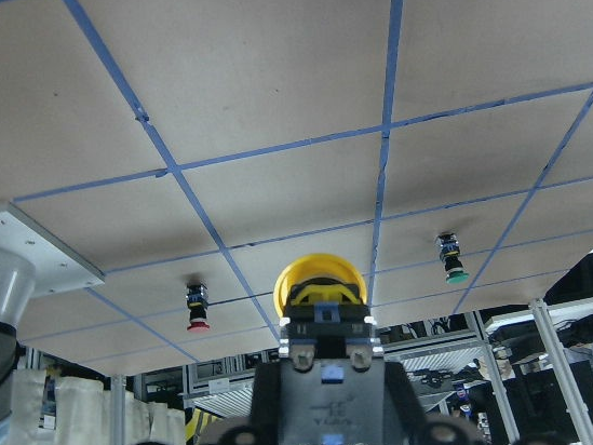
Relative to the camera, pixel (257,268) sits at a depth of 0.913 metres.
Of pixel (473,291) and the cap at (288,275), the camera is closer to the cap at (288,275).
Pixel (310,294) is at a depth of 0.175 metres.
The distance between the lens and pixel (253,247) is 0.828 metres.
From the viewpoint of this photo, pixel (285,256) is 0.880 metres away.
